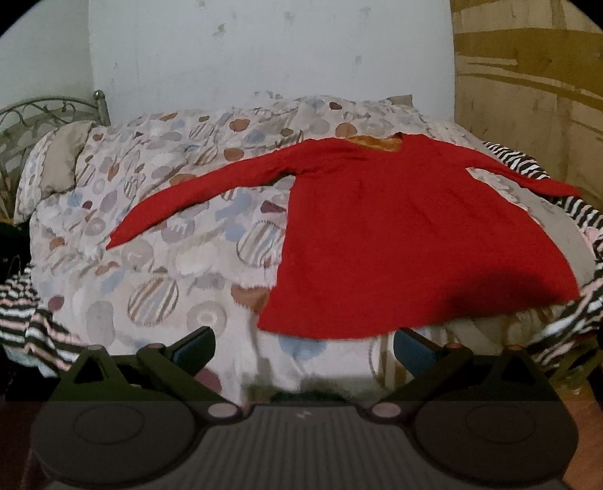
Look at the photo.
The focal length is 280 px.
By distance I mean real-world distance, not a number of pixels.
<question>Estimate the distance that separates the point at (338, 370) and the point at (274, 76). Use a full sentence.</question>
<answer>The 3D distance between the point at (338, 370) and the point at (274, 76) comes to 64.3in.</answer>
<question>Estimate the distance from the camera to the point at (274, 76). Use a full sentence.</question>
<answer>The point at (274, 76) sits 53.5in from the camera.</answer>
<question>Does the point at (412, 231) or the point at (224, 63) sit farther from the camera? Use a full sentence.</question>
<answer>Comparing the point at (224, 63) and the point at (412, 231), the more distant object is the point at (224, 63).</answer>
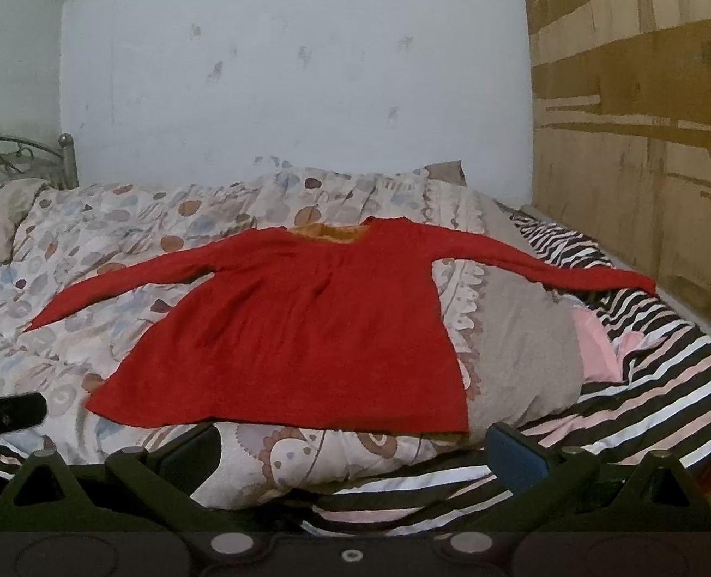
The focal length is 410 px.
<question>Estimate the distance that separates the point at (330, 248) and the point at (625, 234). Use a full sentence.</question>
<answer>The 3D distance between the point at (330, 248) and the point at (625, 234) comes to 32.1in.</answer>
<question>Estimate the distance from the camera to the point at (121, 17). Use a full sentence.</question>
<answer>The point at (121, 17) sits 59.3in from the camera.</answer>
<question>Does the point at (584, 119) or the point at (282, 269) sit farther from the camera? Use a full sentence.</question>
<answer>Comparing the point at (282, 269) and the point at (584, 119), the more distant object is the point at (584, 119).</answer>
